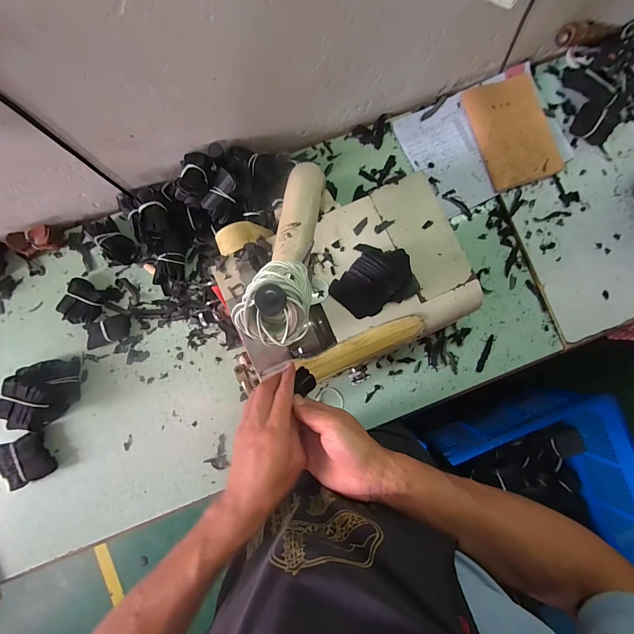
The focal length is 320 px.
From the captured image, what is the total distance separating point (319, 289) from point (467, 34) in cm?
47.6

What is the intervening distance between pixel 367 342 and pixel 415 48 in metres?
0.46

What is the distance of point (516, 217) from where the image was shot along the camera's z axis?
0.61m

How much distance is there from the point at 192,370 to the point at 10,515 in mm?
373

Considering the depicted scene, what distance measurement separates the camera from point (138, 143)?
476 millimetres

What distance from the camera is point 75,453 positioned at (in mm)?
552

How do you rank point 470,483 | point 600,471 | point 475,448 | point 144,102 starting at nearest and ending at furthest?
point 470,483
point 144,102
point 475,448
point 600,471

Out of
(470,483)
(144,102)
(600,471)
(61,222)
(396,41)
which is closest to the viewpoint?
(470,483)

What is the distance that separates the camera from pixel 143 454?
1.826 ft

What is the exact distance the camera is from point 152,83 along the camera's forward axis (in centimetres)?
39.0

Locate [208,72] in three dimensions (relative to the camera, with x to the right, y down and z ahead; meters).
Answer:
(-0.137, -0.307, 0.404)

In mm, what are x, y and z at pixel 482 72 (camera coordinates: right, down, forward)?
(318, -471, 620)

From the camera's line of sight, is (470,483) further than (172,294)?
No

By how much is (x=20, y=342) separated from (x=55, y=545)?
0.35m

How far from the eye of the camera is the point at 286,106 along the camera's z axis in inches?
20.37

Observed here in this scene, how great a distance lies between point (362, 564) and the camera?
248 mm

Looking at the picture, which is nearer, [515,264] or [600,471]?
[515,264]

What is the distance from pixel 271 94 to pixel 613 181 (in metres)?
0.67

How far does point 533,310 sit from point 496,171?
270mm

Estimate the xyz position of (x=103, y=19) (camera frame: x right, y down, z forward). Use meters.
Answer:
(-0.205, -0.286, 0.310)

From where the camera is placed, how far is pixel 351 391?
579mm

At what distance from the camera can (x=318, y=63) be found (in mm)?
456

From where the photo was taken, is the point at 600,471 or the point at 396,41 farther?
the point at 600,471
